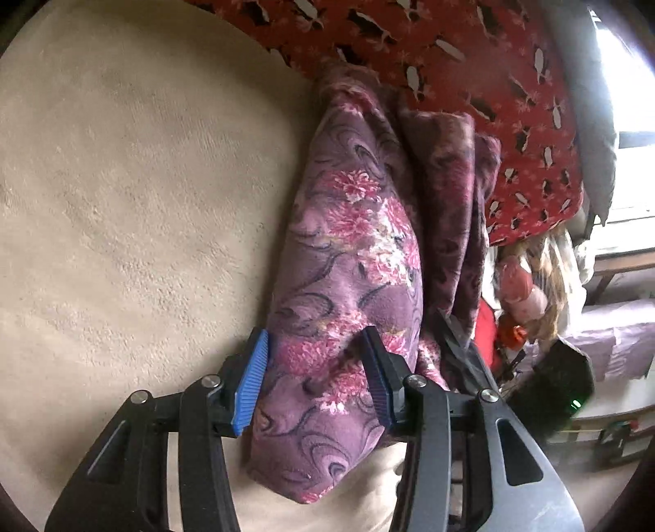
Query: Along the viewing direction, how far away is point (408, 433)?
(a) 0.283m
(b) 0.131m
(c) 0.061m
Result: (c)
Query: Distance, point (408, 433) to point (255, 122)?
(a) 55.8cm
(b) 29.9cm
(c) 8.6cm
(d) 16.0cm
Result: (d)
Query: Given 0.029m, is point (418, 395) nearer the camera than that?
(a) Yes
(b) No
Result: (b)
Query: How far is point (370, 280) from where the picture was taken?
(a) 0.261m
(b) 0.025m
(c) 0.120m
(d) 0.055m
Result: (c)
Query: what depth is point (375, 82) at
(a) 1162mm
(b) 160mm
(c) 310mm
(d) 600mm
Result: (b)
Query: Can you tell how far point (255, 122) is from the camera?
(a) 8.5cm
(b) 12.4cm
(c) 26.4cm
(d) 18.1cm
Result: (b)
